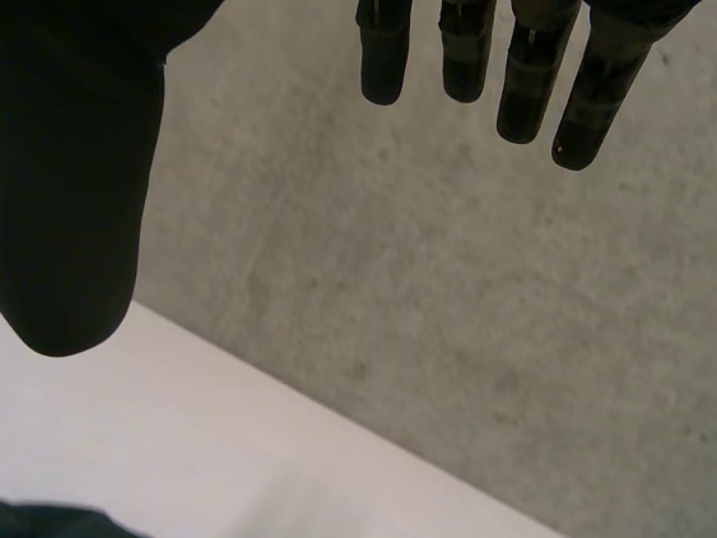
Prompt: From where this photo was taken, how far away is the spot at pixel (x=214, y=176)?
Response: 68.6 centimeters.

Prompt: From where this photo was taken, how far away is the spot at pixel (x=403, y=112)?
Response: 63.1 centimeters.

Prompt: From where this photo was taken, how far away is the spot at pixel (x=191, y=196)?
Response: 69.6 centimeters.

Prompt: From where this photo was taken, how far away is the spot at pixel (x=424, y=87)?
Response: 62.0 centimeters.

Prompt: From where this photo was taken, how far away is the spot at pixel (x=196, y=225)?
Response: 70.2 centimeters.

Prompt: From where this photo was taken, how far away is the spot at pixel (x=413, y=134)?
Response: 63.3 centimeters.

